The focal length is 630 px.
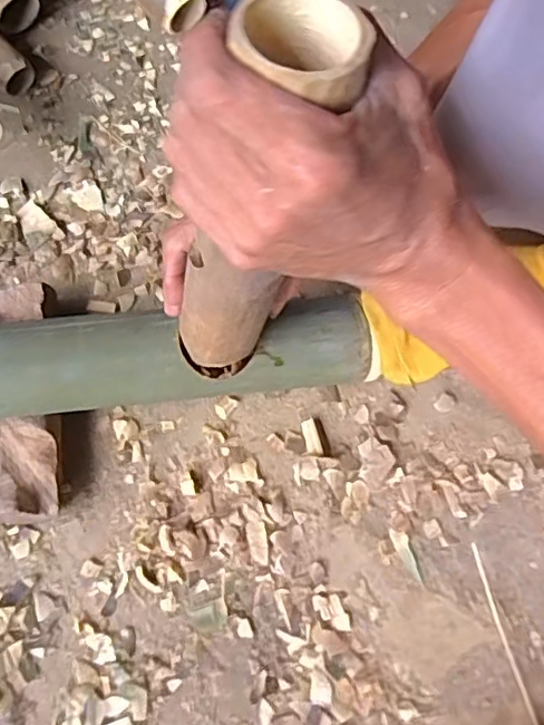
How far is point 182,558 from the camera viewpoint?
467 mm

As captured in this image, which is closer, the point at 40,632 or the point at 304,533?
the point at 40,632

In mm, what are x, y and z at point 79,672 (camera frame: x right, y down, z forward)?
(-128, 193, 441)

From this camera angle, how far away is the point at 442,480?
0.521 metres

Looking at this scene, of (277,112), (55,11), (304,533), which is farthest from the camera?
(55,11)

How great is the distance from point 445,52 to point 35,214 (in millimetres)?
343

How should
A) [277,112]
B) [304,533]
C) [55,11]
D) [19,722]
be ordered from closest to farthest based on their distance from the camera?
[277,112], [19,722], [304,533], [55,11]

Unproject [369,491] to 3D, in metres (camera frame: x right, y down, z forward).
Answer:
(0.067, 0.088, 0.509)

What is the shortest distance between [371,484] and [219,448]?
11.5 centimetres

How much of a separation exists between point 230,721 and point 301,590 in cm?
8.8

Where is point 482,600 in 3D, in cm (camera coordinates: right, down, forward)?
(13.9, 15.6, 50.9)

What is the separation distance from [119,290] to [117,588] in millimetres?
216

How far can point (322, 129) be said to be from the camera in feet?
0.605

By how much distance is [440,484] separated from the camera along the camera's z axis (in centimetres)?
51.9

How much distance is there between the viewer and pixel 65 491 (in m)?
0.465

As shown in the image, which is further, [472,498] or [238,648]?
[472,498]

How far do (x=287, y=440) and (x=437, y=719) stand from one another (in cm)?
19.2

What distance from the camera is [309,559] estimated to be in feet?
1.607

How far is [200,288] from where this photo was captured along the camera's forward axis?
327 mm

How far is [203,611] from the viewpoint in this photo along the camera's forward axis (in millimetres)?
467

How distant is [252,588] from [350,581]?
69 millimetres

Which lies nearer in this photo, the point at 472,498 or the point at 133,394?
the point at 133,394

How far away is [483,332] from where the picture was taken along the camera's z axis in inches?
9.50
